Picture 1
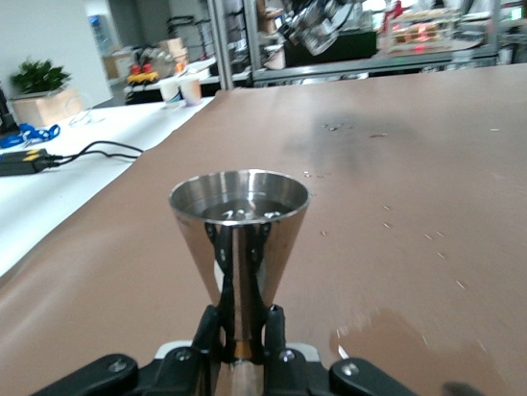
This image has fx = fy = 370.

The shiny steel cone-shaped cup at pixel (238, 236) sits 10.6 centimetres from the camera.
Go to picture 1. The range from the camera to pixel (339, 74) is 186.8 centimetres.
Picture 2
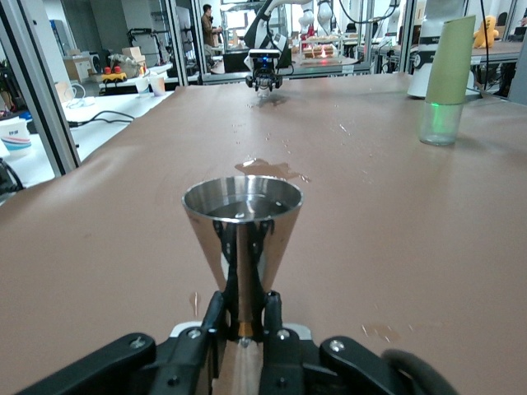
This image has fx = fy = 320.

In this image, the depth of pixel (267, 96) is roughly 130.6 centimetres.
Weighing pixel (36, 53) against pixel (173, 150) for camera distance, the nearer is pixel (36, 53).
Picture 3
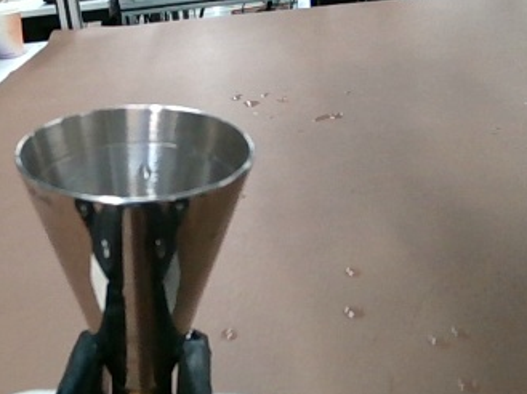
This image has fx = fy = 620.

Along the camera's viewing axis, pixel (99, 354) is 14.6 centimetres out.
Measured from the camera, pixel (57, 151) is 12.6 centimetres away.
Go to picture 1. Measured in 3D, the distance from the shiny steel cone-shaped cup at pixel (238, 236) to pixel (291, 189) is 3.4 centimetres.
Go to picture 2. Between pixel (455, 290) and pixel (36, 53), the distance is 70.9 centimetres.
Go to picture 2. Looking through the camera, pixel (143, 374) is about 10.6 centimetres away.
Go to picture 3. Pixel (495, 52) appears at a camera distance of 85.2 centimetres.
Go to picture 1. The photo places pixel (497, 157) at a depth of 54.6 centimetres.
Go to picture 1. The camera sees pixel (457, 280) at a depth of 31.6 centimetres.
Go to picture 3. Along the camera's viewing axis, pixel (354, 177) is 52.9 centimetres out.
